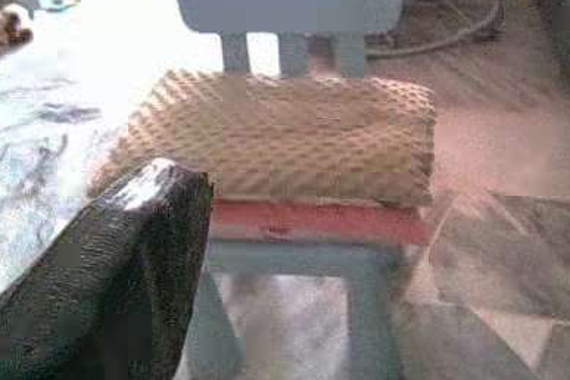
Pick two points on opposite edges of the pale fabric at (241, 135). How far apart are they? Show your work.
Real size ~ 43.4 cm
Edges: (120, 131), (432, 143)
Size in the image = sqrt((432 - 120)**2 + (143 - 131)**2) = 312 px
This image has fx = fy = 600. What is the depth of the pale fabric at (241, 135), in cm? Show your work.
Distance from the camera = focal length * real size / size in the image = 600 * 43.4 / 312 = 83.5 cm
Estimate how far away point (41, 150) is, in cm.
151.2
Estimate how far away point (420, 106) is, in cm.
86.1
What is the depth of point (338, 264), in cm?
80.1
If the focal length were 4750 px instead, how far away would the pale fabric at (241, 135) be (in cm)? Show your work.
Distance from the camera = focal length * real size / size in the image = 4750 * 43.4 / 312 = 660.7 cm
